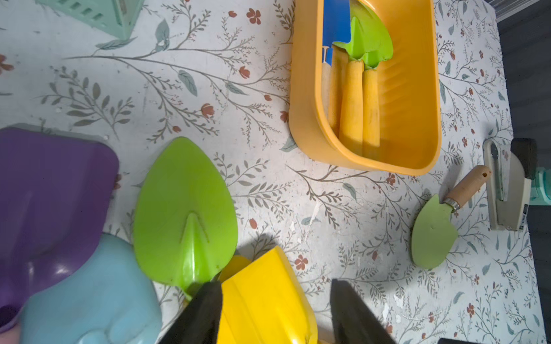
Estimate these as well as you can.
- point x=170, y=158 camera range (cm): 16.9
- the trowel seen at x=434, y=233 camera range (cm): 30.7
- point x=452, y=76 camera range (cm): 39.4
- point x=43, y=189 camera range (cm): 12.8
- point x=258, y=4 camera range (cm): 22.7
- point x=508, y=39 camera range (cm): 54.5
